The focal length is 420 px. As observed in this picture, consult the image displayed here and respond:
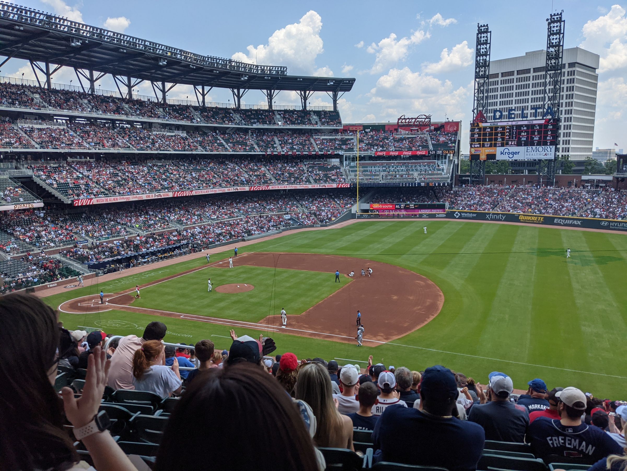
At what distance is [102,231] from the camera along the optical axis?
44.5m

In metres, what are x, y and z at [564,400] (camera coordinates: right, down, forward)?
(3.35, 2.20, 5.54)

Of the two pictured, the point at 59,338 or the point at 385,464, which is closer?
the point at 59,338

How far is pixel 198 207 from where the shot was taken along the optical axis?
6012 centimetres

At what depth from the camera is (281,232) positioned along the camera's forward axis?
58750mm

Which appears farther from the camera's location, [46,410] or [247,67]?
[247,67]

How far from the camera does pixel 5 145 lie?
42.2 m

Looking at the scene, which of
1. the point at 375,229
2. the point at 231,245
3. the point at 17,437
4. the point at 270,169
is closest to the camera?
the point at 17,437

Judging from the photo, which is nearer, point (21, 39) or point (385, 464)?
point (385, 464)

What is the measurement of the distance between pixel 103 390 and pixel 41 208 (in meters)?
49.9

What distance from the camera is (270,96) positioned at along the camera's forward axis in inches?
3147

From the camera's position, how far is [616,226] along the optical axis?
54312 mm

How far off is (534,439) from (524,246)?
1772 inches

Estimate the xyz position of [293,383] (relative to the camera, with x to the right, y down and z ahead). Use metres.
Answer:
(-0.28, 2.10, 5.91)

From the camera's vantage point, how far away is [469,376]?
62.7ft

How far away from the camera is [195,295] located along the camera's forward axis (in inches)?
1252

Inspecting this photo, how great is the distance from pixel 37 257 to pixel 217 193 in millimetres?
31092

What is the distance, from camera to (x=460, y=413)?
6086 millimetres

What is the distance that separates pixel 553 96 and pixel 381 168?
31.8 metres

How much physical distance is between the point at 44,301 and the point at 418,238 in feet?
170

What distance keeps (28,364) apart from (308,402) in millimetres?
2872

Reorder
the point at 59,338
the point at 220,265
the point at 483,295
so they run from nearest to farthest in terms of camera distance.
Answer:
the point at 59,338, the point at 483,295, the point at 220,265

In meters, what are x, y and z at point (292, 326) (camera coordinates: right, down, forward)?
(-1.33, 5.65, 25.97)
